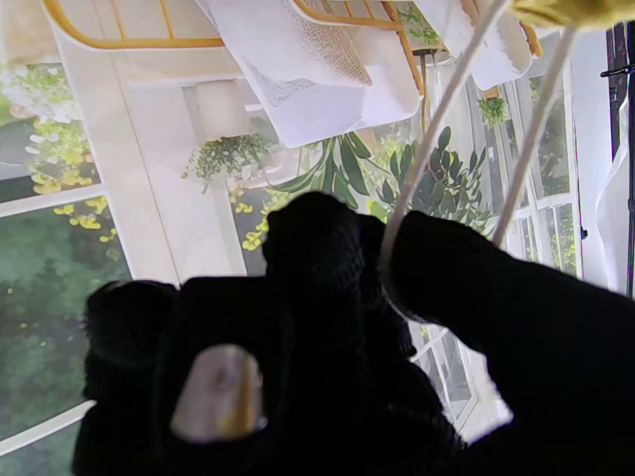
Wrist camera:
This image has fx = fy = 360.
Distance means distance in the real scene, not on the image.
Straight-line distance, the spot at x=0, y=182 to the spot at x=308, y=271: thirty-eight centimetres.
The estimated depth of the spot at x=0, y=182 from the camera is thirty-one centimetres.
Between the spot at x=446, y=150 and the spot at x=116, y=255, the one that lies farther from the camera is the spot at x=446, y=150.
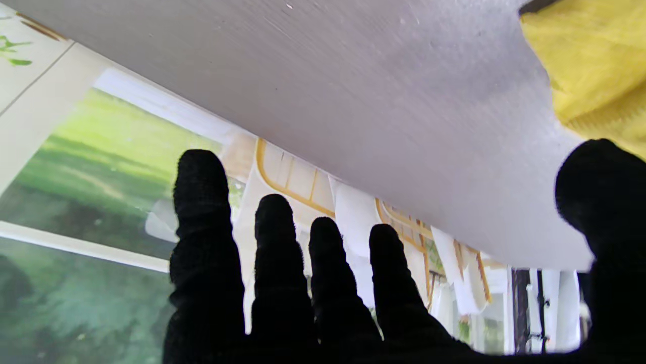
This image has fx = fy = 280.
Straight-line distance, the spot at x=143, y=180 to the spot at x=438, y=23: thirty-four centimetres.
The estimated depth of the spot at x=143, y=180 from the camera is thirty-two centimetres.
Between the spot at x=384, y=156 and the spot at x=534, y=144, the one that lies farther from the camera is the spot at x=384, y=156.
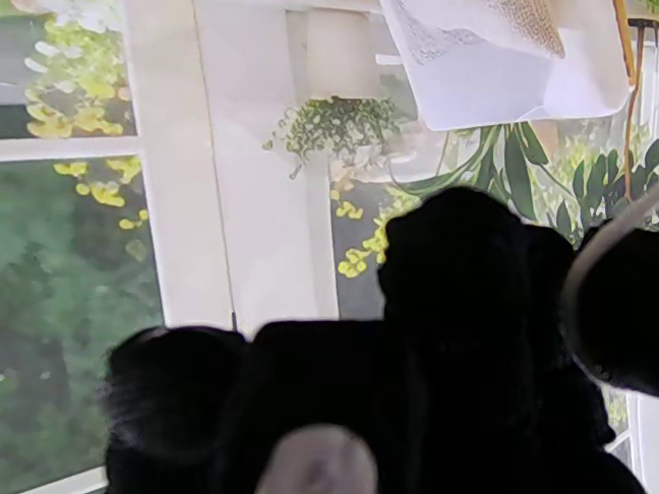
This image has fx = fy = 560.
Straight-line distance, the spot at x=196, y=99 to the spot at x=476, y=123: twenty-five centimetres.
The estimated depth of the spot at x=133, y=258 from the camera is thirty-nine centimetres.
